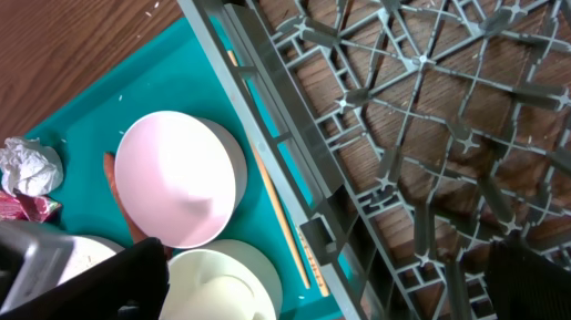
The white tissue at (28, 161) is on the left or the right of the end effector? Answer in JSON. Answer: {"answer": "left"}
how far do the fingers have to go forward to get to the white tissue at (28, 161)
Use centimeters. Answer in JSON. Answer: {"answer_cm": 23.9}
